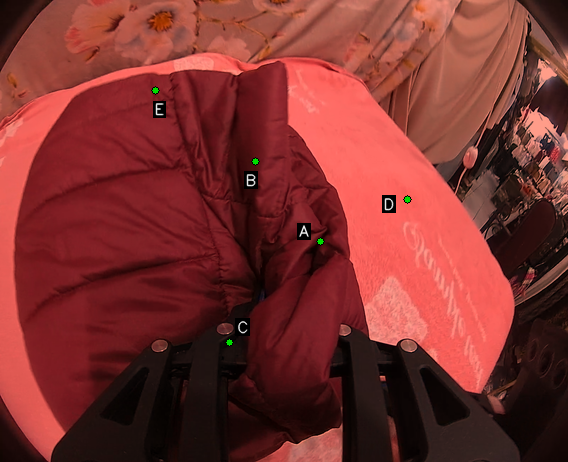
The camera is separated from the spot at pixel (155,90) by 14.4 centimeters.
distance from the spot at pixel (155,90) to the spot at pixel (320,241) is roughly 19.4 centimeters
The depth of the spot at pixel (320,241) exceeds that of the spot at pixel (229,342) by 5.3 centimeters.
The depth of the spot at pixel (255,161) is 13.4 centimeters.
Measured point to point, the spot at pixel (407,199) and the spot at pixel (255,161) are 30.2 centimeters apart.
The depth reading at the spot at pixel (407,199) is 32.9 centimeters.
